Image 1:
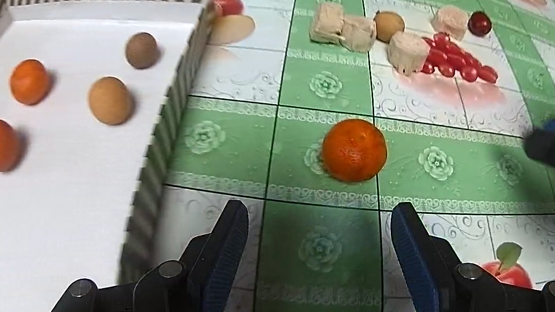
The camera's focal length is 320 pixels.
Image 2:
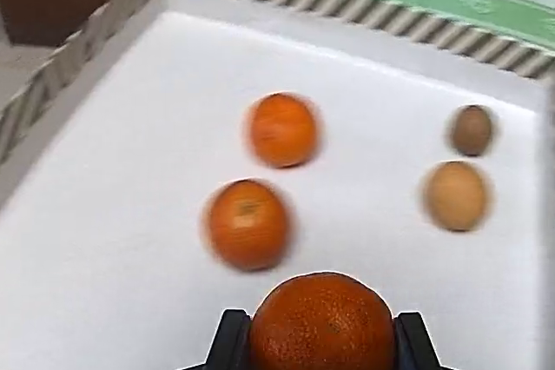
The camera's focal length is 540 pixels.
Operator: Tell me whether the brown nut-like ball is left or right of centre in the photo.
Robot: right
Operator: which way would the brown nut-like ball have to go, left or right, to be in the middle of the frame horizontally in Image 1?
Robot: right
